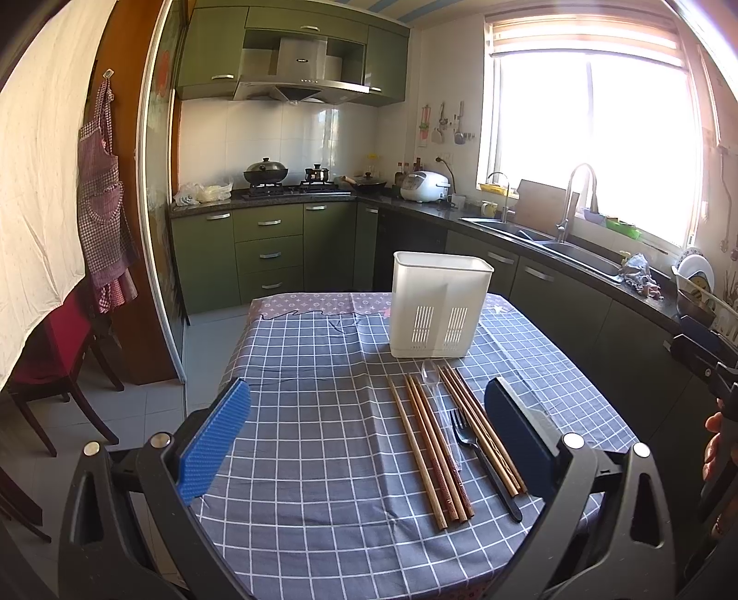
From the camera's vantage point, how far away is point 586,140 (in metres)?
1.001

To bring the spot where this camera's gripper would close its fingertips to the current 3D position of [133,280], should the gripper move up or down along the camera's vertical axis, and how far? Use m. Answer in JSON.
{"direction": "up", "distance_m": 0.129}

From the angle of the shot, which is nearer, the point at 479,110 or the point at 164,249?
the point at 164,249

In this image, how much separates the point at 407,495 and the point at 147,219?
1251 mm

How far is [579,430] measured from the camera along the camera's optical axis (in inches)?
11.48

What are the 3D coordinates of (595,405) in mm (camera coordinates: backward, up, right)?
(-330, -169, 375)

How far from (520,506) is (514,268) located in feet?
3.074

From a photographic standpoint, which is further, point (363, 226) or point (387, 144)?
point (387, 144)

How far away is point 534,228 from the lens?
1.299 metres

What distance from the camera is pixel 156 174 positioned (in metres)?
1.069

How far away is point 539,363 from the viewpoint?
44.0 cm

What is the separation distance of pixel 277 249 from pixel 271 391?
158.3 centimetres

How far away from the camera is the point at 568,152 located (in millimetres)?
1118

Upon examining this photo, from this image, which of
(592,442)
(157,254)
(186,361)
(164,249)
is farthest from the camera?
(186,361)

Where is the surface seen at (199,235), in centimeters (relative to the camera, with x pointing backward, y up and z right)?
(-148.5, 41.0, -102.0)

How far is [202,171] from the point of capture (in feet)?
5.638

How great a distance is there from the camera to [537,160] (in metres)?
1.307

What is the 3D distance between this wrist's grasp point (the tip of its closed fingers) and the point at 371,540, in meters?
0.191

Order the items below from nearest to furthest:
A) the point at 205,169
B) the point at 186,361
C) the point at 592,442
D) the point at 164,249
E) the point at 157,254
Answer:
1. the point at 592,442
2. the point at 157,254
3. the point at 164,249
4. the point at 186,361
5. the point at 205,169

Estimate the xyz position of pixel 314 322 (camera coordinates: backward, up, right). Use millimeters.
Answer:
(-526, -38, -98)

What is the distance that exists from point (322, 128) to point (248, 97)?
0.703 meters

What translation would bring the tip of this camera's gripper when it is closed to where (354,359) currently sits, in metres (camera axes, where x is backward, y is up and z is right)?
(-0.308, -0.054, -0.020)

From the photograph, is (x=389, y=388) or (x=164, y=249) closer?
(x=389, y=388)

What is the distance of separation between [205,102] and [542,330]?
2525 mm

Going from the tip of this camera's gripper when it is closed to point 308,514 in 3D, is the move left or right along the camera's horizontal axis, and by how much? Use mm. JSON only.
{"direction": "left", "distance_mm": 55}

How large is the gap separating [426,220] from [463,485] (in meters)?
1.296

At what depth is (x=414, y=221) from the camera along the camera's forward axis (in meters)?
1.449
